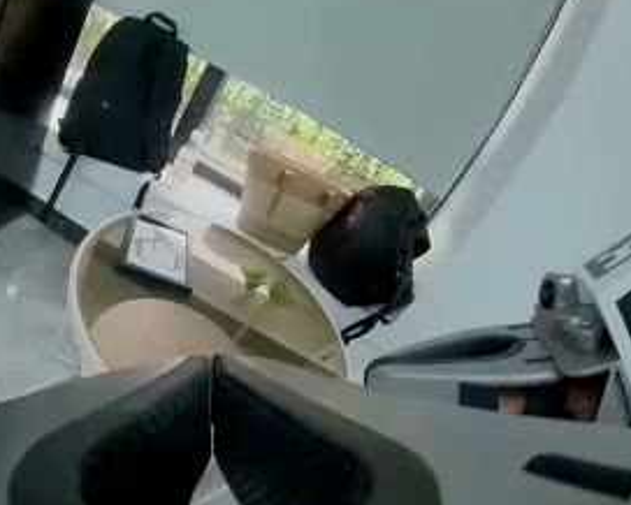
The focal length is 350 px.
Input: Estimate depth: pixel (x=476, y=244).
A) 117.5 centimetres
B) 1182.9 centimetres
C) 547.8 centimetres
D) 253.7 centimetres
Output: A
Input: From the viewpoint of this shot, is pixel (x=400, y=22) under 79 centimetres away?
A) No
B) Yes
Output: A
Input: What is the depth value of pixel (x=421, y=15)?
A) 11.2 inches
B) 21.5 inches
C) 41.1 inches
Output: C
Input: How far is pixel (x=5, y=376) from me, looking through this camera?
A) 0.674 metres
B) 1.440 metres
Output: A
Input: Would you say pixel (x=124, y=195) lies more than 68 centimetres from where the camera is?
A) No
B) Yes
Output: B
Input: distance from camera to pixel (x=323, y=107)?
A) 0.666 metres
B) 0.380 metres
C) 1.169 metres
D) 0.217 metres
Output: C
